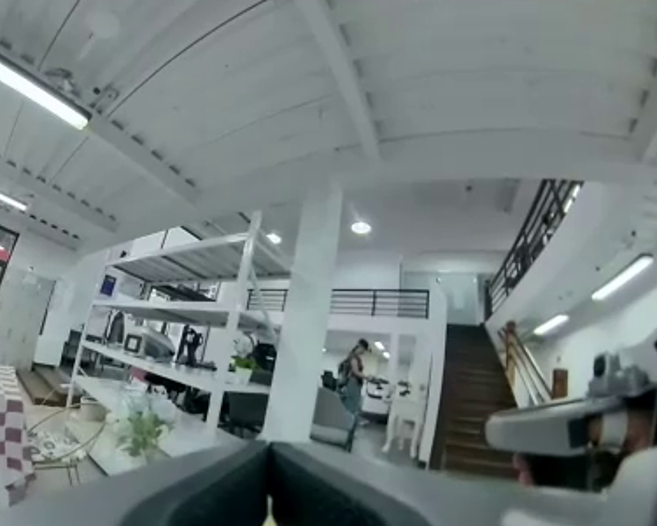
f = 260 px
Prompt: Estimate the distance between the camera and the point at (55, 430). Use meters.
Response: It's about 1.34 m away.

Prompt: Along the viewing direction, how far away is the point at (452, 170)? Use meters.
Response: I'd say 1.84 m.

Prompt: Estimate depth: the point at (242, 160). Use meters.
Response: It's 2.33 m away.

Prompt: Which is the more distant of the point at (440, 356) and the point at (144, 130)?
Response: That's the point at (440, 356).

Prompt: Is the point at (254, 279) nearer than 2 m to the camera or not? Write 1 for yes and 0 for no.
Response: 1

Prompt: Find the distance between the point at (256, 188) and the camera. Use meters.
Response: Close to 2.41 m.

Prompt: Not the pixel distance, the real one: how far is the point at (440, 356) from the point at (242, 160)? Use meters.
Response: That's roughly 3.04 m.

